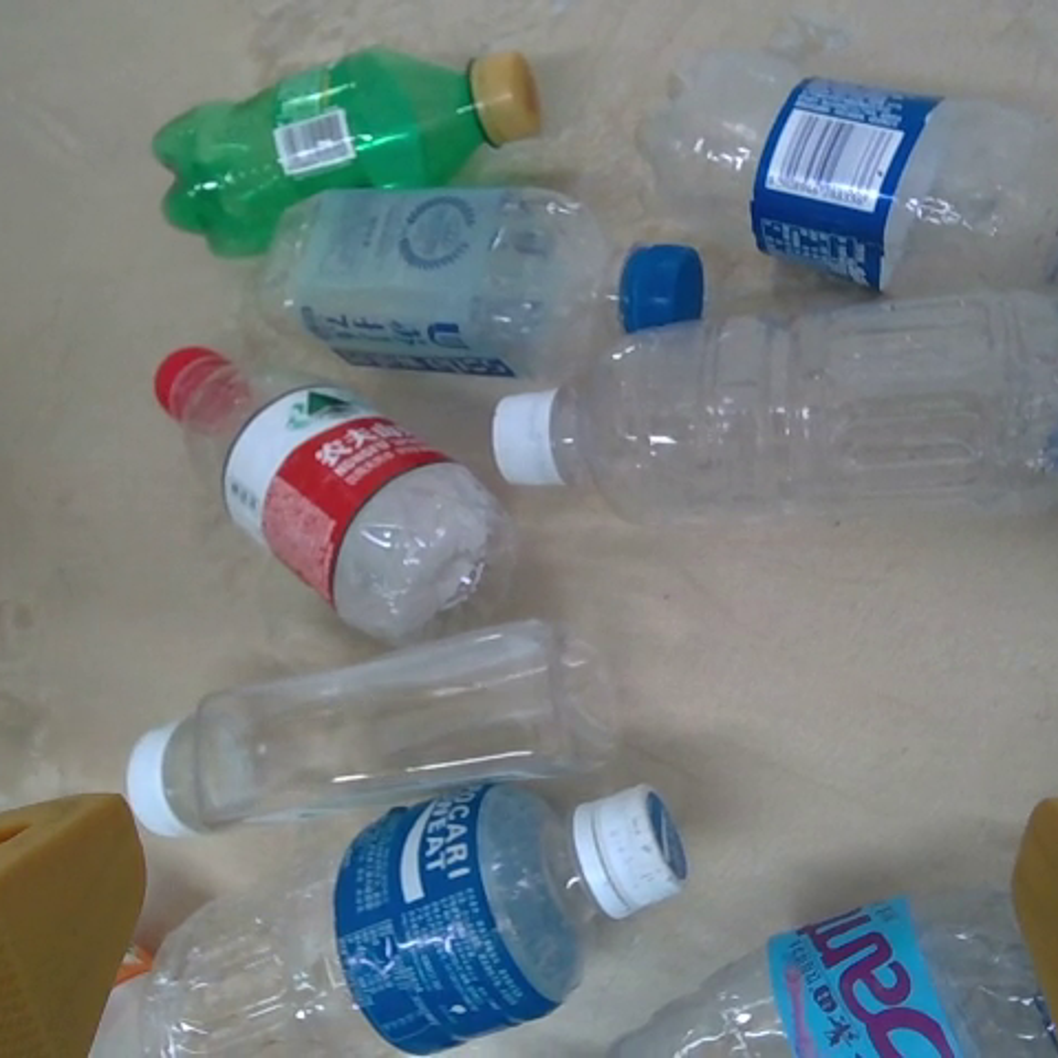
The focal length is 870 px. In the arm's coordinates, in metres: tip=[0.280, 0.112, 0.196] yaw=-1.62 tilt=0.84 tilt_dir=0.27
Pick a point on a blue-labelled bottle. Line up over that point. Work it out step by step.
Blue-labelled bottle: pixel (452, 913)
Going straight down, the gripper lands at: (784, 818)
Gap right in the image ≈ -0.078 m
Gap up in the image ≈ -0.024 m
Image right, in the arm's axes = (cos(yaw), sin(yaw)) = (cos(-1.62), sin(-1.62)) = (-0.049, -0.999)
Image up, in the arm's axes = (-sin(yaw), cos(yaw)) = (0.999, -0.049)
Move = gap right · image right + gap up · image up = -0.078 · (-0.049, -0.999) + (-0.024) · (0.999, -0.049) = (-0.020, 0.079) m
Target = tip + move = (0.280, 0.112) + (-0.020, 0.079) = (0.260, 0.191) m
Length of the move = √((-0.020)² + 0.079²) = 0.081 m
Lined up to begin with (within 0.02 m)? 0.081 ≥ 0.02, so no
